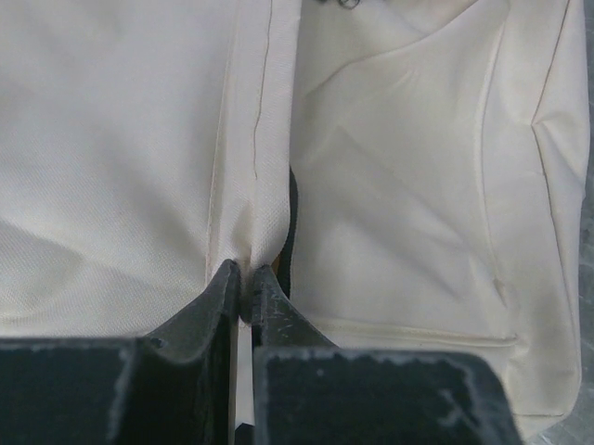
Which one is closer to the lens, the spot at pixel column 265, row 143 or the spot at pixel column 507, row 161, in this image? spot at pixel column 265, row 143
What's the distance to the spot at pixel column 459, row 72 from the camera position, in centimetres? 27
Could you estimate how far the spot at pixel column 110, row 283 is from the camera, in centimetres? 17
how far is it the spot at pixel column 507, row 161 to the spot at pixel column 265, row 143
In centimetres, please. 18
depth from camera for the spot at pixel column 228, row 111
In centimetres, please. 19
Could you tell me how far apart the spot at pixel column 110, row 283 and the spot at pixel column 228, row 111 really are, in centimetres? 10
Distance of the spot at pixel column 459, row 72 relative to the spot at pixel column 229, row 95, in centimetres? 16
